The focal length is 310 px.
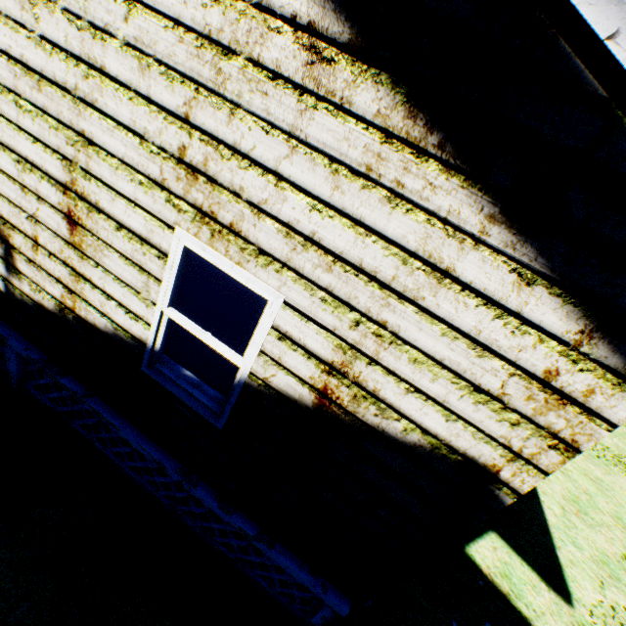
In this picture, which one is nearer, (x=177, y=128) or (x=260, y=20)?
(x=260, y=20)

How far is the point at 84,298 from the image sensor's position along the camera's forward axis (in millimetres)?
3168

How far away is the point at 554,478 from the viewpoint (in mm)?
8469

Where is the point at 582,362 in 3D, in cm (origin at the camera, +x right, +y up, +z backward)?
(149, -27, -173)

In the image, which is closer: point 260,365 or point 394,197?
point 394,197

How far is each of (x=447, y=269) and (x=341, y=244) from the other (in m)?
0.66

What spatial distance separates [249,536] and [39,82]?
4488mm

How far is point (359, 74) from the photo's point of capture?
1.69 meters

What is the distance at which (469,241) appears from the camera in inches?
68.7

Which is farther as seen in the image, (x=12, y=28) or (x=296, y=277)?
(x=12, y=28)

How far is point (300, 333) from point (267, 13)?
1.93 meters

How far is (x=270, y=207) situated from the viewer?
2117 mm

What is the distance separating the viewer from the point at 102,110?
2363 millimetres

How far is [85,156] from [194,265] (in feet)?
15.4

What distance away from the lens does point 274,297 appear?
7.60 feet

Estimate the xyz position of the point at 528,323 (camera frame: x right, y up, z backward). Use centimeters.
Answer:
(122, -6, -177)

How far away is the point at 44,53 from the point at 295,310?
2755 millimetres

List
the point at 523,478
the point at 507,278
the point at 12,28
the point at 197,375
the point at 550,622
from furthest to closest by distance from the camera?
1. the point at 550,622
2. the point at 197,375
3. the point at 12,28
4. the point at 523,478
5. the point at 507,278

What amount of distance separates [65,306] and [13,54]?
7.16ft

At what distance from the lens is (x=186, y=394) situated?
3.10 metres

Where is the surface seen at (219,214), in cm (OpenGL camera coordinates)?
(-68, 72, -228)

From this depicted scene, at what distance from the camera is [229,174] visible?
2150mm

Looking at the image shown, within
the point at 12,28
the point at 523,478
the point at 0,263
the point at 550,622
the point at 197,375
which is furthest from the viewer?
the point at 550,622
